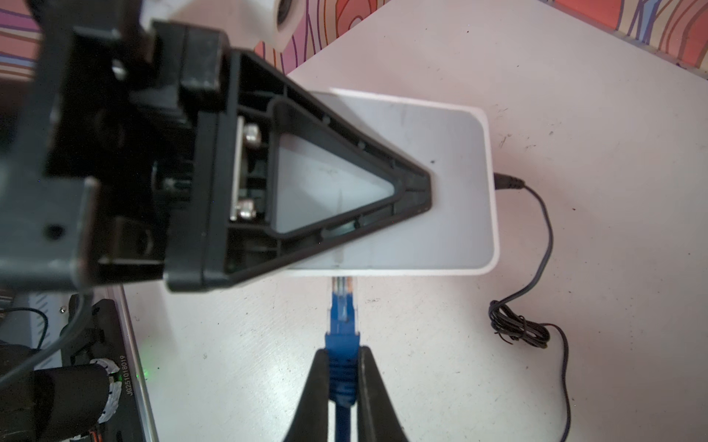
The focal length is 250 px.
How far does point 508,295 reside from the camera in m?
0.242

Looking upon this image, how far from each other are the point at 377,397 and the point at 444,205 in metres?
0.070

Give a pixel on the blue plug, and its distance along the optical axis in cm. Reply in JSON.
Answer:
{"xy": [342, 306], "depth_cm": 9.3}

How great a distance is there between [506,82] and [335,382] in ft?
1.306

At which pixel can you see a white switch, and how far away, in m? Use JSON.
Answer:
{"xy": [461, 184], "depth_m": 0.105}

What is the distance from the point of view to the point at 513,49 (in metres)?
0.345

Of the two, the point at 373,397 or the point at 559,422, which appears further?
the point at 559,422

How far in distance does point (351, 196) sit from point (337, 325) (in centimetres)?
4.5

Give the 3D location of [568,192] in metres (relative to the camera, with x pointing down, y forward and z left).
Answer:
(-0.028, 0.265, -0.246)

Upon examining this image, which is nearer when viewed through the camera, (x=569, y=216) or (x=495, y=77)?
(x=569, y=216)

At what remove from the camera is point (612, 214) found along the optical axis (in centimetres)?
25.0

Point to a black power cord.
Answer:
(550, 239)

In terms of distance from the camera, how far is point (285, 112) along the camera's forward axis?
80 millimetres

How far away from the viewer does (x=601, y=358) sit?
0.698 ft

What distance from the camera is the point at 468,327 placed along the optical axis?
240mm

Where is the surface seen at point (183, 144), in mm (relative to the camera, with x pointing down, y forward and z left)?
(-22, 77, 48)

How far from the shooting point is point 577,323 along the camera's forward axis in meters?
0.224

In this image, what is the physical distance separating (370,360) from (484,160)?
91mm

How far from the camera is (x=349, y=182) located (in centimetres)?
9.4
